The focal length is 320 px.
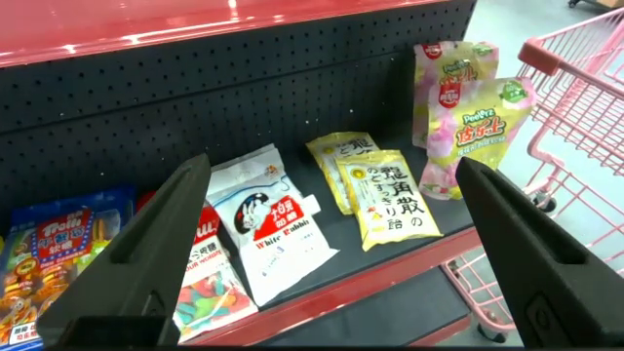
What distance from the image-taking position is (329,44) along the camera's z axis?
532 millimetres

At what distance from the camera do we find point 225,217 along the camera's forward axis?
482 mm

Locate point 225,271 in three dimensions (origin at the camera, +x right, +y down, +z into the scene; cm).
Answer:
(-12.1, 12.5, 44.4)

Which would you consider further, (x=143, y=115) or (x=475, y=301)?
(x=475, y=301)

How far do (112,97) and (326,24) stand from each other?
33.9 centimetres

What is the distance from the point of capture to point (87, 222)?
1.593 feet

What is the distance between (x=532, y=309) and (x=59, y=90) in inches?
21.48

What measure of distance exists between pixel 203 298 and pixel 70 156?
30.4 cm

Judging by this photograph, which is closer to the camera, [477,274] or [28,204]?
[28,204]

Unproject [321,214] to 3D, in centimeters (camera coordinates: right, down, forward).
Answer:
(1.5, 5.5, 54.6)

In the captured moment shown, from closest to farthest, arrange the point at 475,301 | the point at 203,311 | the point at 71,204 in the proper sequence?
1. the point at 203,311
2. the point at 71,204
3. the point at 475,301

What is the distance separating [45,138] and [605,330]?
59.9 cm

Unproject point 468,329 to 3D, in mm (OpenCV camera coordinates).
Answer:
(440, 416, 903)

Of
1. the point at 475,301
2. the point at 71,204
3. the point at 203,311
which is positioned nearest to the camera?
the point at 203,311

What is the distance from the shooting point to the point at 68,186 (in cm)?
51.7

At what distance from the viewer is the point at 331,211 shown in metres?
0.550

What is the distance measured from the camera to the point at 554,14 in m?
2.658

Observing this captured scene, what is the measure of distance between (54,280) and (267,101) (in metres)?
0.404

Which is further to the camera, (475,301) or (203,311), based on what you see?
(475,301)

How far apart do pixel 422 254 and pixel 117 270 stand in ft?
1.657

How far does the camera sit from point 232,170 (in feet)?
1.738

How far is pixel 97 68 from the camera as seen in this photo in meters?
0.426

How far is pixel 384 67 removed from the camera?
60.6 cm
